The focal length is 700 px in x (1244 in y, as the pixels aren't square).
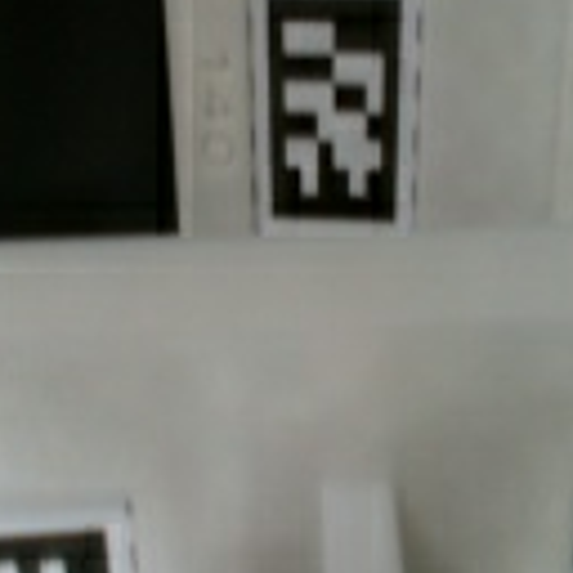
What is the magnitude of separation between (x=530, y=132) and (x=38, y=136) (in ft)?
0.28

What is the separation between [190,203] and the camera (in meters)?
0.13

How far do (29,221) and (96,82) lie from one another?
0.02m

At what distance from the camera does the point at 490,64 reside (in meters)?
0.10

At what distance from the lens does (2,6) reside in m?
0.12

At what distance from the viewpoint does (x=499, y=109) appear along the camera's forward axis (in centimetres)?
10.4

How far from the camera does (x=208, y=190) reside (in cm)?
12.4

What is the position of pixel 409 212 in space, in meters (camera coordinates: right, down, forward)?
(0.020, -0.007, 0.112)

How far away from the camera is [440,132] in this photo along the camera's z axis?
0.11 meters

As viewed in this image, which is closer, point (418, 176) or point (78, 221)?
point (418, 176)

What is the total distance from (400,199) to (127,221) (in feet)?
0.17

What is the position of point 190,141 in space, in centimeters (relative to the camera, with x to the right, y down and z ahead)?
(-1.7, -1.4, 12.3)

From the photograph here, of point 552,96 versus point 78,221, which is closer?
point 552,96

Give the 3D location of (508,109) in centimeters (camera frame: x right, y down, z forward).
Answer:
(3.3, -1.5, 10.4)

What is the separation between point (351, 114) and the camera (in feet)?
0.37

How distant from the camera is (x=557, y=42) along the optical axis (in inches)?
4.17

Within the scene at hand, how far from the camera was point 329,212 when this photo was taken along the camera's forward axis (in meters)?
0.12
